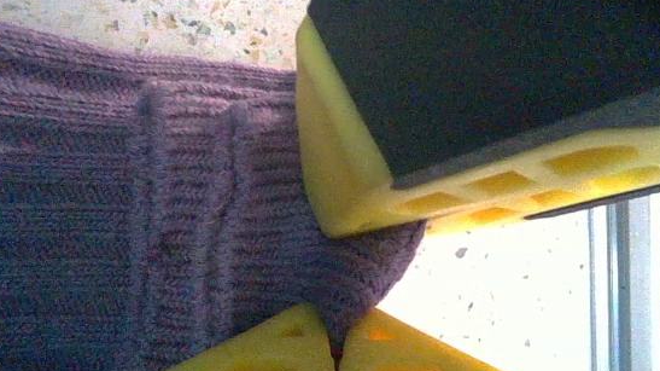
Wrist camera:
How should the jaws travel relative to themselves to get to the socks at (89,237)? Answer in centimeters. left 5.1 cm; up 1.6 cm; forward 1.0 cm
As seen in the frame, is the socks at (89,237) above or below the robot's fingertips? above
